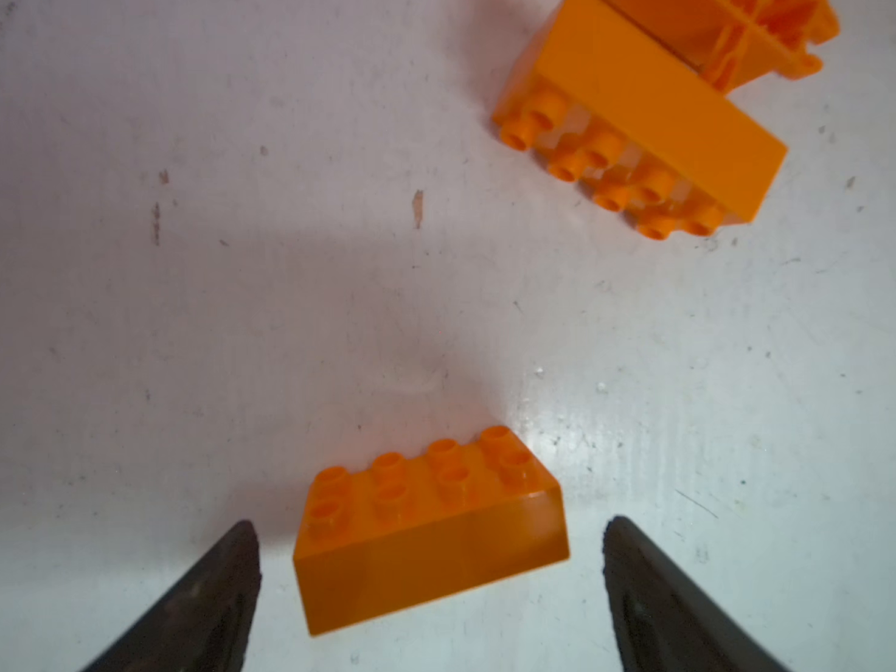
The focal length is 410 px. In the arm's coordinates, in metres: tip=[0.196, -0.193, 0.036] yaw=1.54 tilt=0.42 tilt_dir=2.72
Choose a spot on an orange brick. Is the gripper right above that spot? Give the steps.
Orange brick: pixel (432, 563)
Going straight down, the gripper lands at: (422, 551)
Error right in the image ≈ 0.002 m
Error up in the image ≈ -0.003 m
Image right, in the arm's axes = (cos(yaw), sin(yaw)) = (cos(1.54), sin(1.54)) = (0.031, 1.000)
Image up, in the arm's axes = (-sin(yaw), cos(yaw)) = (-1.000, 0.031)
Move = error right × image right + error up × image up = 0.002 × (0.031, 1.000) + (-0.003) × (-1.000, 0.031) = (0.003, 0.002) m
Target = tip + move = (0.196, -0.193) + (0.003, 0.002) = (0.199, -0.191) m
Distance to move = √(0.003² + 0.002²) = 0.004 m
Lined up (within 0.02 m)? 0.004 < 0.02, so yes
